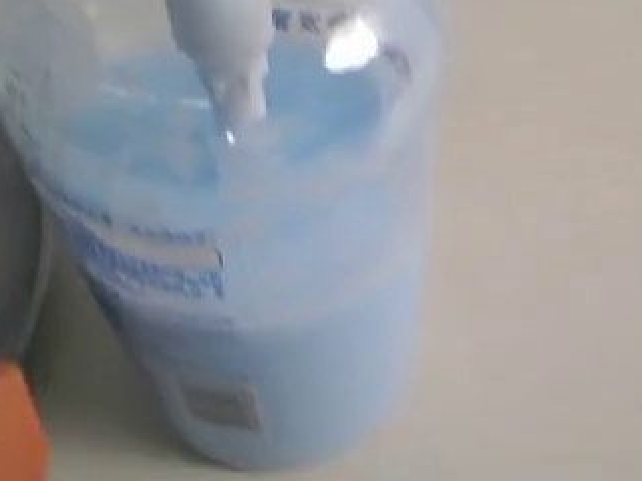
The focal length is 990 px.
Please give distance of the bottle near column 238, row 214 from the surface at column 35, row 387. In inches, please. Approximately 6.8 in.
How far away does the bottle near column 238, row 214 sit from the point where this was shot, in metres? Approximately 0.174 m.
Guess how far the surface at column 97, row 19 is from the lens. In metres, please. Approximately 0.161 m.
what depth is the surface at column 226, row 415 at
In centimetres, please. Approximately 10.3 cm.
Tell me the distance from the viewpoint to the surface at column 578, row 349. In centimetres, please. Approximately 31.8 cm.
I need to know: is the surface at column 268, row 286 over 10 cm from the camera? Yes.
